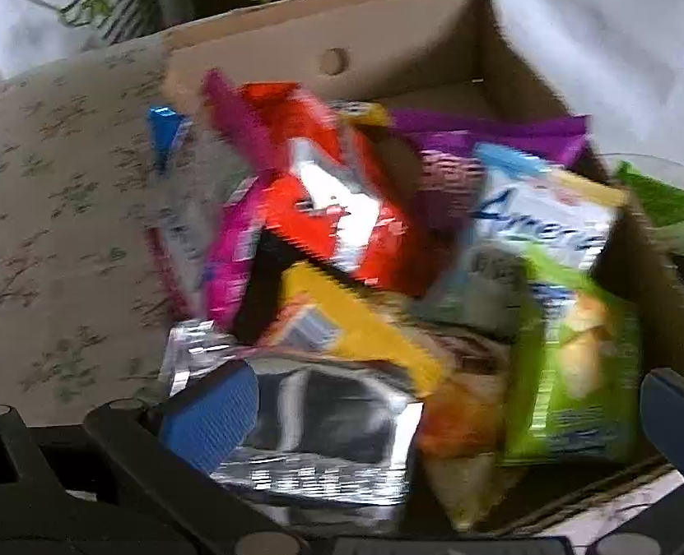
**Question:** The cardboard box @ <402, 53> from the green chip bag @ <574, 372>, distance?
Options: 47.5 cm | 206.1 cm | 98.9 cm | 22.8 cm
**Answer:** 22.8 cm

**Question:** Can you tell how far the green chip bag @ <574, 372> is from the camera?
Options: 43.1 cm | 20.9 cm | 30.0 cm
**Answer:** 20.9 cm

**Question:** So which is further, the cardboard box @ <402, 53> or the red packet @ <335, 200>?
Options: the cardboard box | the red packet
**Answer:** the cardboard box

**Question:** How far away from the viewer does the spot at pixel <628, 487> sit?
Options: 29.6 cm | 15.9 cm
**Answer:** 15.9 cm

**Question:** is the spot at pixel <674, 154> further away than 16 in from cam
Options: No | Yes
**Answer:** Yes

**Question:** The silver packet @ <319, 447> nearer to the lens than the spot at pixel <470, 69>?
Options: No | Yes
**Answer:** Yes

